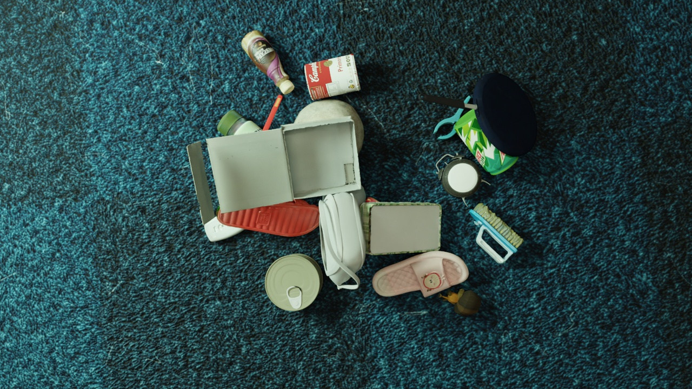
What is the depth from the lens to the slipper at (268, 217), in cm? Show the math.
Edge pixels: (219, 222), (318, 209)
True size parallel to the image plane ≈ 23.5 cm
Apparent size = √((318 - 219)² + (222 - 209)²) = 100 px
Focal length ≈ 500 px
Distance = focal length × true size / apparent size = 500 × 23.5 / 100 = 117.5 cm
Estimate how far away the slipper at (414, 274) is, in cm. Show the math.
Edge pixels: (377, 293), (462, 260)
True size parallel to the image plane ≈ 21.0 cm
Apparent size = √((462 - 377)² + (293 - 260)²) = 91 px
Distance = focal length × true size / apparent size = 500 × 21.0 / 91 = 115.4 cm
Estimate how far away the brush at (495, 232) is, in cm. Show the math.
Edge pixels: (469, 210), (515, 252)
True size parallel to the image plane ≈ 14.3 cm
Apparent size = √((515 - 469)² + (252 - 210)²) = 62 px
Distance = focal length × true size / apparent size = 500 × 14.3 / 62 = 115.3 cm
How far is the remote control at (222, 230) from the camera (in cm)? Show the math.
Edge pixels: (204, 229), (243, 229)
True size parallel to the image plane ≈ 9.5 cm
Apparent size = 243 - 204 = 39 px
Distance = focal length × true size / apparent size = 500 × 9.5 / 39 = 121.8 cm
